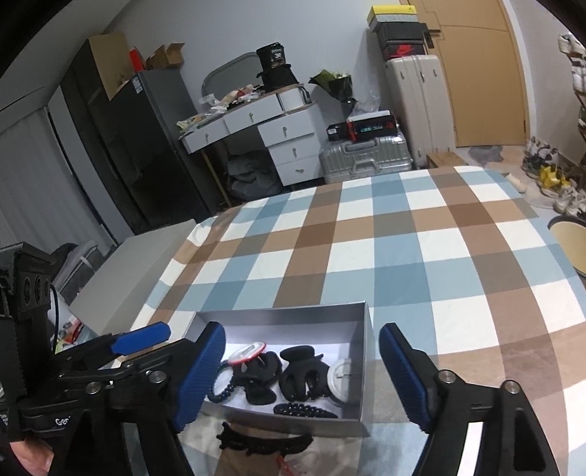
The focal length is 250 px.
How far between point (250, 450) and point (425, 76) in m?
1.530

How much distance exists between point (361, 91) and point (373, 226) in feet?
5.349

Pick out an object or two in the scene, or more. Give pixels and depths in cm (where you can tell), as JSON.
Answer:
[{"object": "grey block", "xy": [135, 270], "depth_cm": 47.7}, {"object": "black beaded strand", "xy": [305, 412]}, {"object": "red-rimmed pin badge", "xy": [246, 351], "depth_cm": 22.9}, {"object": "black hair clip", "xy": [264, 443], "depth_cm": 15.5}, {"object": "grey open box", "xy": [280, 313], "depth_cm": 21.5}]

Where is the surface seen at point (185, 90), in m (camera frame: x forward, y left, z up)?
(1.757, 0.957, 1.321)

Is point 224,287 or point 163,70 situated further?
point 163,70

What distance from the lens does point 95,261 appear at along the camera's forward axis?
1.311m

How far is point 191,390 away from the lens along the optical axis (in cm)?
6.7

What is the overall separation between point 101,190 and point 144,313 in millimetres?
2756

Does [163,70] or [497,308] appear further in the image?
[163,70]

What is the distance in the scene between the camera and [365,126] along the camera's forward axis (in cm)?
110.1

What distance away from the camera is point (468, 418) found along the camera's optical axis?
0.043 m

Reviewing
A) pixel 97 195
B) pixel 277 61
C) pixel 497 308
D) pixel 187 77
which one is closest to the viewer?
pixel 497 308

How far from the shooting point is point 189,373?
0.070 metres

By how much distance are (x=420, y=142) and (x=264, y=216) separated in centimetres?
114.1

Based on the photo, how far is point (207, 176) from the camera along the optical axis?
192.1 centimetres

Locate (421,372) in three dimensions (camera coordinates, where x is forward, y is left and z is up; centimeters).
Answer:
(6.9, -4.6, -4.7)

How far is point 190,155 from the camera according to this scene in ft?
5.794

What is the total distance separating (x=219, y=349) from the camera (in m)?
0.098
